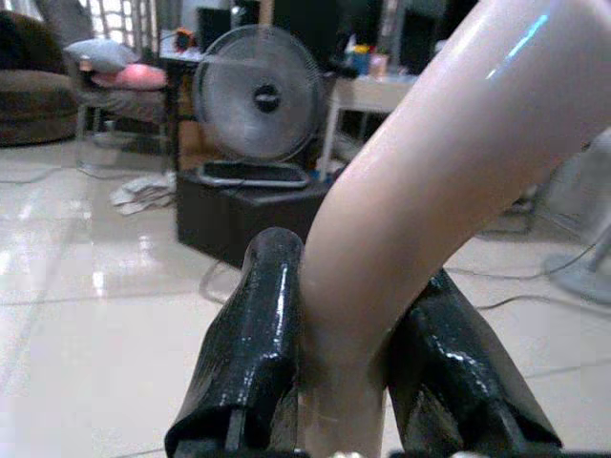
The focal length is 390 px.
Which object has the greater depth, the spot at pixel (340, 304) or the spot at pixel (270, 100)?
The spot at pixel (270, 100).

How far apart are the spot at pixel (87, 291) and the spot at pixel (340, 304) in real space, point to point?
1238 millimeters.

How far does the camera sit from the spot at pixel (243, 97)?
1137 millimeters.

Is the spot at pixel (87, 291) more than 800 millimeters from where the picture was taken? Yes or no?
Yes.

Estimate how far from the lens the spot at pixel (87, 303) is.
1072 millimeters.

